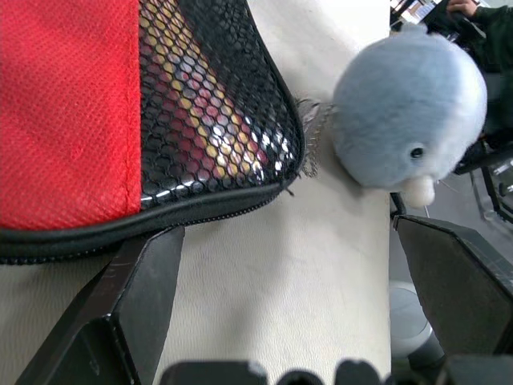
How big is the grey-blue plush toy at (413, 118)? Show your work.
Real size ≈ 6.8 cm
Edges: (346, 71), (463, 154)
Size in pixels = sqrt((463 - 346)^2 + (154 - 71)^2) = 143 px
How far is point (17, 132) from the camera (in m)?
0.076
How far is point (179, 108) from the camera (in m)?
0.103
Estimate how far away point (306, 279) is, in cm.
13.6
